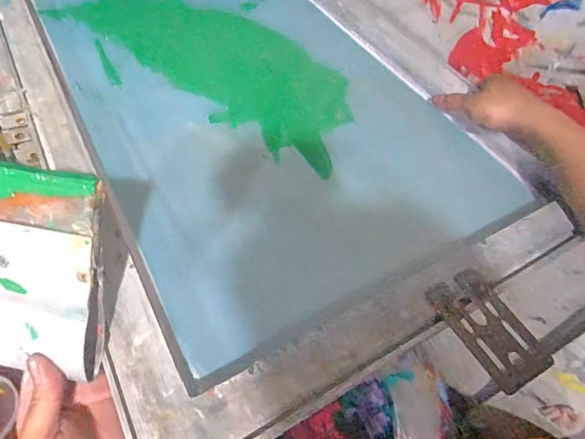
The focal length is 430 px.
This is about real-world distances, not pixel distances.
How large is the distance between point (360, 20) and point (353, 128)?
0.221 m

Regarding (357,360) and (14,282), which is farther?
(357,360)

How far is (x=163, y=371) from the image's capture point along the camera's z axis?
28.0cm

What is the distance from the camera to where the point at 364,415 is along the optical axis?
1.105m

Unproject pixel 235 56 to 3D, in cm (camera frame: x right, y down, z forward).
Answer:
(-7.5, -21.2, 53.4)

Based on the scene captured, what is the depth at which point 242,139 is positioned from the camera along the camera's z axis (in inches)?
17.25

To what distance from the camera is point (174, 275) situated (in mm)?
340

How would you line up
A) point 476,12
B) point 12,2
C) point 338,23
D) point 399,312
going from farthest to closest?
point 476,12 > point 338,23 > point 12,2 > point 399,312

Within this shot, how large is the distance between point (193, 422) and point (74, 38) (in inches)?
18.52

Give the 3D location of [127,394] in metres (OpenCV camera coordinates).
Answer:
(-0.103, 0.107, 0.271)

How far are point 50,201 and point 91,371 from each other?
0.113 meters

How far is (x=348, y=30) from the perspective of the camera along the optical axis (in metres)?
0.604

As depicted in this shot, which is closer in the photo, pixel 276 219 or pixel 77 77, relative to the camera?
pixel 276 219

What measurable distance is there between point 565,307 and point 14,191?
3.562 ft

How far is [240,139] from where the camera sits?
43.8cm

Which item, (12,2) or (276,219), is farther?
(12,2)

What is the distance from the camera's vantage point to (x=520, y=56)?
0.828 metres

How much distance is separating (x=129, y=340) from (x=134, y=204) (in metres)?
0.129

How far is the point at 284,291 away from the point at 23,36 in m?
0.422

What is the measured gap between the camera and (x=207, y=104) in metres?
0.465

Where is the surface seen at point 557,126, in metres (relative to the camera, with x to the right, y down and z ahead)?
(0.249, -0.090, 0.418)

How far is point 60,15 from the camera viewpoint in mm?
522

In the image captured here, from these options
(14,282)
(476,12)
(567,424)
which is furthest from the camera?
(567,424)
